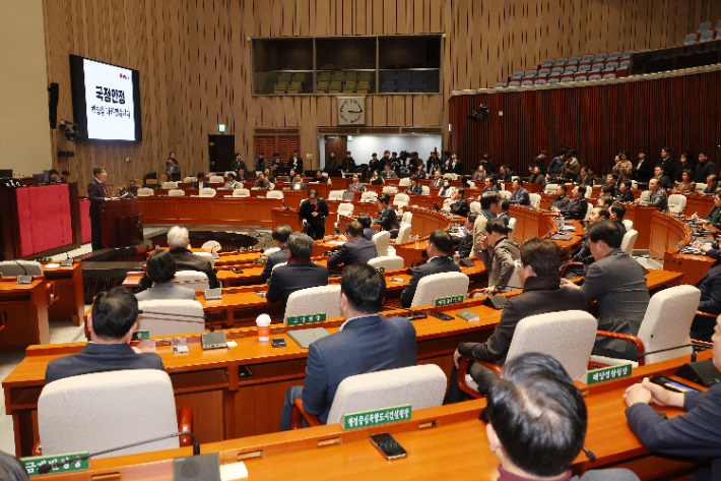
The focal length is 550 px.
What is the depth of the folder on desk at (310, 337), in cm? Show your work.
Endpoints: (291, 337), (330, 333)
Actual size ~ 20.6 cm
Size in the image = sqrt((330 - 291)**2 + (337 - 333)**2) = 39 px
Depth = focal length * actual size / size in the image = 550 * 20.6 / 39 = 290.5 cm
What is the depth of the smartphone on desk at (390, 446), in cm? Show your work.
Endpoints: (376, 434), (400, 458)
Actual size ~ 10.5 cm
Size in the image = sqrt((400 - 376)**2 + (458 - 434)**2) = 34 px
Depth = focal length * actual size / size in the image = 550 * 10.5 / 34 = 169.9 cm
